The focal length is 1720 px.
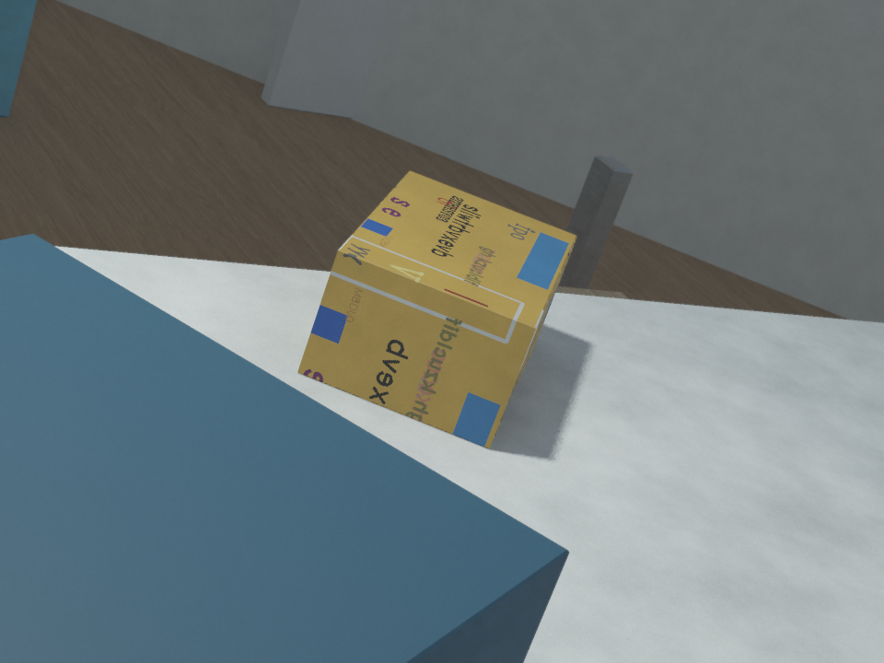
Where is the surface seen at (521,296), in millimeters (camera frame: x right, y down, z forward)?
(37, -16, 790)

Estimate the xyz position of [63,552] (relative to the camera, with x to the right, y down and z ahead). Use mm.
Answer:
(-93, 54, 420)

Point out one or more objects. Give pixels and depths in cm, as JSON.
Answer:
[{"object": "box", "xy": [437, 307], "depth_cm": 76.8}]

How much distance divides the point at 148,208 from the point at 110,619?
2672mm

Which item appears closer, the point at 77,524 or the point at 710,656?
the point at 77,524

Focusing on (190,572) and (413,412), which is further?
(413,412)

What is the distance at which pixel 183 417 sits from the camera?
502mm

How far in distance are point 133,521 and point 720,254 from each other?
3.44 m

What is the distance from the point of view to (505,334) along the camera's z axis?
76.5 centimetres

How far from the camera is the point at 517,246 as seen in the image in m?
0.85

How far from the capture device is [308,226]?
3203 mm

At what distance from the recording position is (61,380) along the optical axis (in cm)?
49.8

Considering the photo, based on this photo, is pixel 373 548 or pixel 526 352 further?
pixel 526 352

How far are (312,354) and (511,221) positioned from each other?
15.2 cm

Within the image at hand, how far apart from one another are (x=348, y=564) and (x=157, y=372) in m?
0.10

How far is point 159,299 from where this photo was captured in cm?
81.5

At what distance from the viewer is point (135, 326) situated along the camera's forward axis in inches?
21.51

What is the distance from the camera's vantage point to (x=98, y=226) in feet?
9.44
